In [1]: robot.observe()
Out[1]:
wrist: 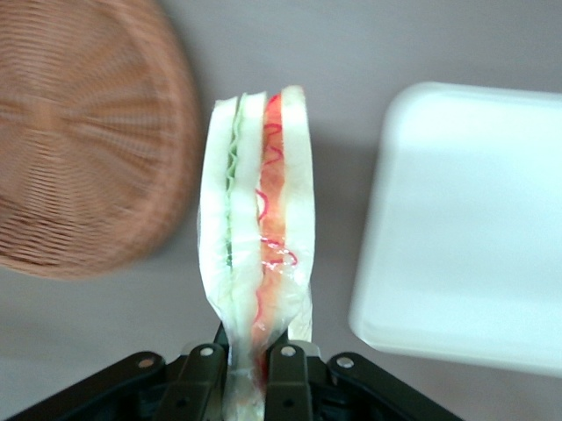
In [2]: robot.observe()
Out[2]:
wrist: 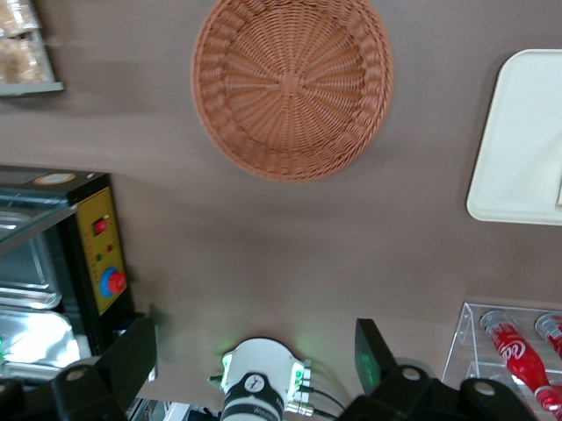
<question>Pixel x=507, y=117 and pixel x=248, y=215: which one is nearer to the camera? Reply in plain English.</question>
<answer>It's pixel x=507, y=117.</answer>
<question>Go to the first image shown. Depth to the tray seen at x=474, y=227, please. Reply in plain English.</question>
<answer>Looks like 12.4 inches.</answer>
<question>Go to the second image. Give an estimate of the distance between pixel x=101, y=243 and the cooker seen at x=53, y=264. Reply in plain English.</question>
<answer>roughly 3.2 inches</answer>
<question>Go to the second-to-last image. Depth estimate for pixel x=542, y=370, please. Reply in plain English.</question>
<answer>Somewhere near 14.4 inches.</answer>
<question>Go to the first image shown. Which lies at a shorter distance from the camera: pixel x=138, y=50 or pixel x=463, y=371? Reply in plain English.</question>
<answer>Pretty sure it's pixel x=138, y=50.</answer>
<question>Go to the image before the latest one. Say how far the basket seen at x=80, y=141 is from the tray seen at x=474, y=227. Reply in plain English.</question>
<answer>Around 14.9 inches, point to point.</answer>
